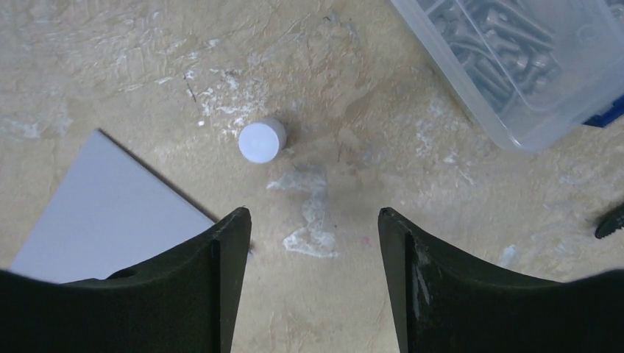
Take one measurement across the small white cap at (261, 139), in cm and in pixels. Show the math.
Real size ≈ 1.9 cm
Edges: (255, 121), (270, 160)
Size in the image = √((270 - 255)² + (160 - 121)²) = 42 px
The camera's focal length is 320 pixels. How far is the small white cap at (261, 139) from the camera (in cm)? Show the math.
Depth = focal length × real size / size in the image = 320 × 1.9 / 42 = 14.5 cm
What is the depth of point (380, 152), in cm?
16.9
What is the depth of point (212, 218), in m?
0.187
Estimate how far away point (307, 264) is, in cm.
19.3
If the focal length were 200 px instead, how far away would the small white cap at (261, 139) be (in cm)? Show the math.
Depth = focal length × real size / size in the image = 200 × 1.9 / 42 = 9.0 cm
